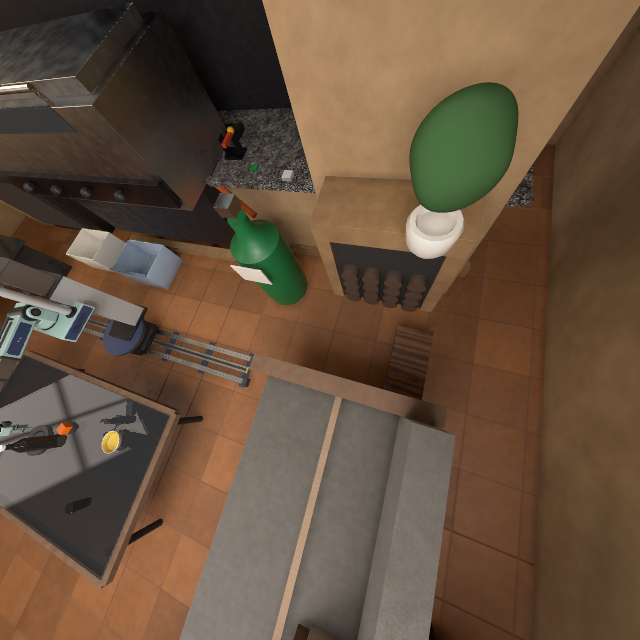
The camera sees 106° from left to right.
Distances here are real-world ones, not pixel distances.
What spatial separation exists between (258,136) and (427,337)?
1874mm

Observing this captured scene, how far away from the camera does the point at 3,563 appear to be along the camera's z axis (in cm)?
204.7

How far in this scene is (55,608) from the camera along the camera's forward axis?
6.074ft

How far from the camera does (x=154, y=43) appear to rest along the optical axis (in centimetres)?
119.7

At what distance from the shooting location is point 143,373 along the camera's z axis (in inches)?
92.51

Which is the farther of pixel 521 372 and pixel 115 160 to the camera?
pixel 521 372

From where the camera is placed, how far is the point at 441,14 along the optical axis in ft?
2.06

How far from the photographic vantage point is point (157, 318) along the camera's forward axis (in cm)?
252.6

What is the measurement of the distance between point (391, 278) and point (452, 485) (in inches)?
56.12

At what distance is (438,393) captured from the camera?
1.77 m

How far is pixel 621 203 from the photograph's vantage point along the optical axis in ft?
4.41

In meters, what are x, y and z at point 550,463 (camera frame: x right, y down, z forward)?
(1.384, 0.861, 1.440)

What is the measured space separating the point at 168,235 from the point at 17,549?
305.2 cm

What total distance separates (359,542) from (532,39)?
195.1 centimetres

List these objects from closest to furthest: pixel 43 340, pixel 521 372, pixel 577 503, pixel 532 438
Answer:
1. pixel 577 503
2. pixel 532 438
3. pixel 521 372
4. pixel 43 340

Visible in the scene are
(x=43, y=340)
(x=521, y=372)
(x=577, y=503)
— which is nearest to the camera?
(x=577, y=503)

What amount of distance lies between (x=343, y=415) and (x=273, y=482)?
0.54 metres

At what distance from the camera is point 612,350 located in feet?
3.96

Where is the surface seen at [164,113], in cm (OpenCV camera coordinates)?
(-84.8, -112.7, 130.9)

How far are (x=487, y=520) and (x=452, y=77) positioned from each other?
2.22m

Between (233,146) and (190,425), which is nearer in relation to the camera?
(233,146)

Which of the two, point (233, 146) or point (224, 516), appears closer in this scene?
point (224, 516)

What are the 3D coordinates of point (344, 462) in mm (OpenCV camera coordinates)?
(134, 780, 1312)
